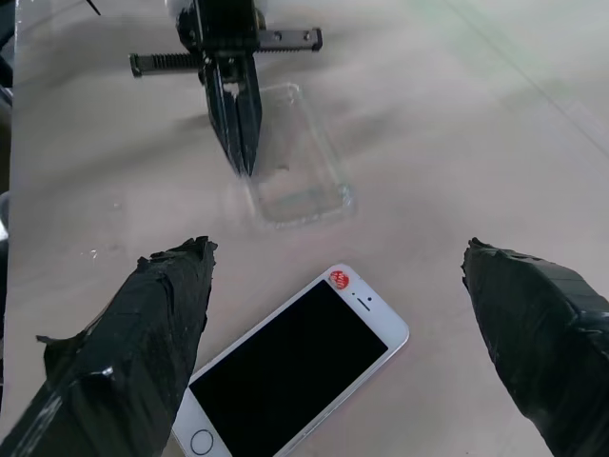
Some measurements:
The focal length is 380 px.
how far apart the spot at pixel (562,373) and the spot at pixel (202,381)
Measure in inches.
6 inches
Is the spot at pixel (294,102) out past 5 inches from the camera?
yes
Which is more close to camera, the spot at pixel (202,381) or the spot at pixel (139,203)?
the spot at pixel (202,381)
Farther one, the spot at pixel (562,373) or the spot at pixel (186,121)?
the spot at pixel (186,121)
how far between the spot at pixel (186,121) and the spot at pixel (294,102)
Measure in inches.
3 inches
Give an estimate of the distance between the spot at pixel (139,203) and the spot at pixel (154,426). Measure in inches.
8 inches
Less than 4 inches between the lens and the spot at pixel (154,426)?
yes
